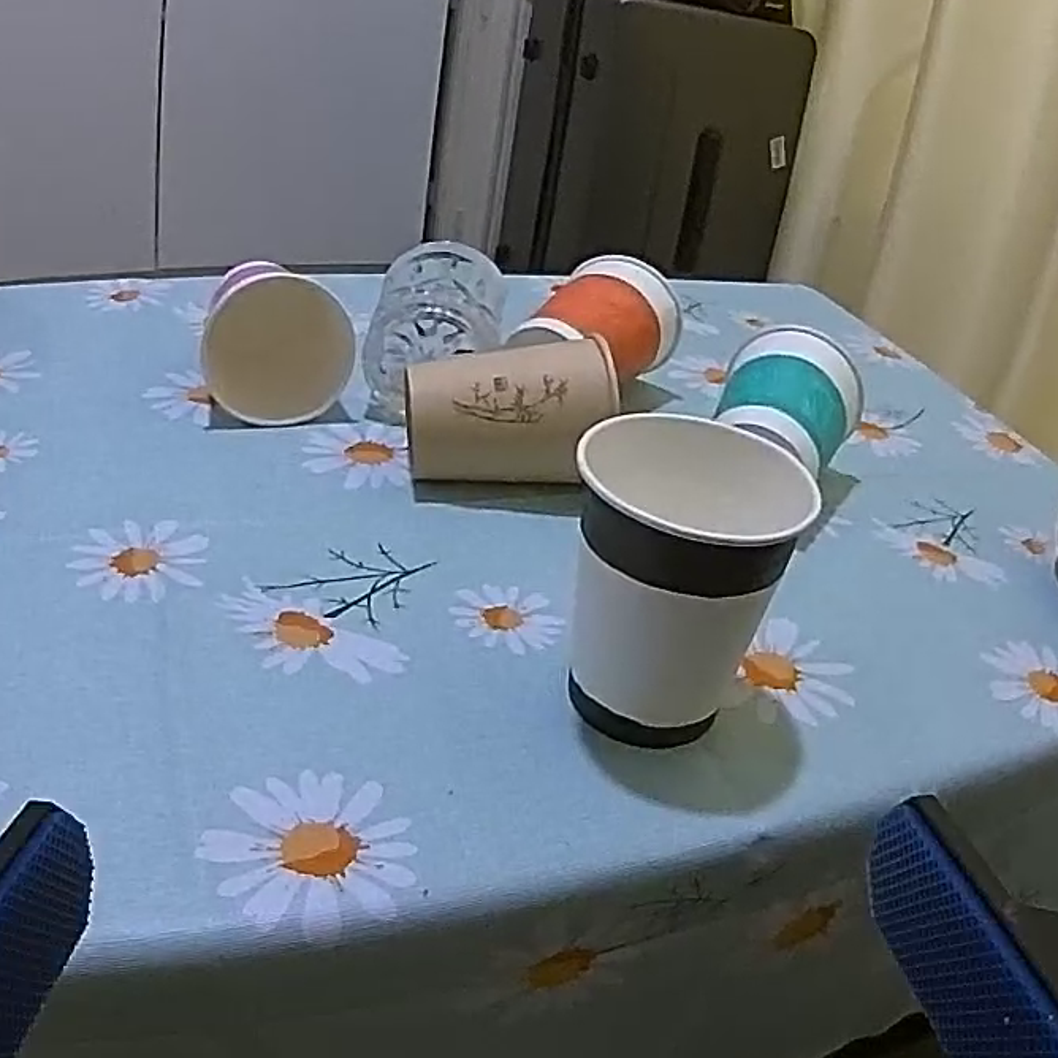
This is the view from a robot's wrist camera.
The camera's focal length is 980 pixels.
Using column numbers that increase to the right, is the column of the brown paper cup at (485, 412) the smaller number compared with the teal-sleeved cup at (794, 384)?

yes

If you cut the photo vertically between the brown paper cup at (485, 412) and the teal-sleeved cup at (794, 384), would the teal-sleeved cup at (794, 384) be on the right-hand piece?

yes

